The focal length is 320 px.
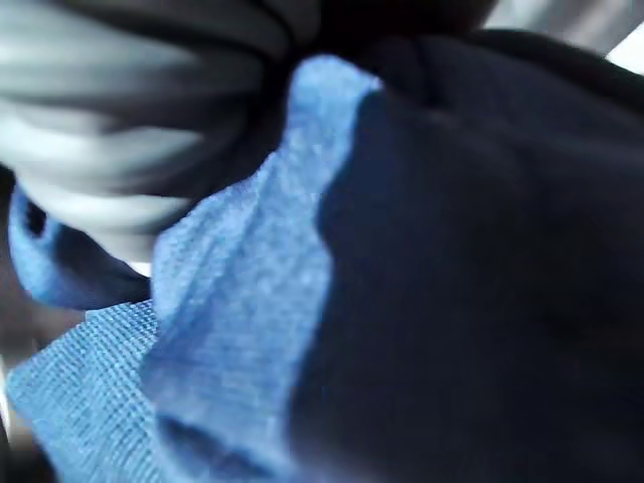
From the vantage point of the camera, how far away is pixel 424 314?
2.07 inches

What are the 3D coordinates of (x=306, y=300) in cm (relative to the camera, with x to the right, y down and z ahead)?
(0.0, 0.7, 5.4)

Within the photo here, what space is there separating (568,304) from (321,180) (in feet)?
0.157

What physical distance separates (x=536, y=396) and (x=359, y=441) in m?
0.027

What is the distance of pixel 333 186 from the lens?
6.1cm

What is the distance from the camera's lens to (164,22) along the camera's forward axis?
50 mm

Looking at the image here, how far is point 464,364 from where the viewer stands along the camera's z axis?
49 millimetres

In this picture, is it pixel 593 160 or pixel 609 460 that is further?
pixel 593 160

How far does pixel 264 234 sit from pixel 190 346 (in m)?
0.024

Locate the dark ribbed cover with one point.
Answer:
(130,112)

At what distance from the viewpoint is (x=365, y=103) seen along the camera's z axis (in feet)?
0.209

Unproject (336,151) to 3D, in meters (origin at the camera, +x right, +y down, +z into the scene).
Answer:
(0.006, -0.021, 0.062)

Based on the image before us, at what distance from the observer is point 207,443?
51 mm

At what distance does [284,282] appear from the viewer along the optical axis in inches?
2.21

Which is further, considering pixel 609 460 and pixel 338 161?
pixel 338 161

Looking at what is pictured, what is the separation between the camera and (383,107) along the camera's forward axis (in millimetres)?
64
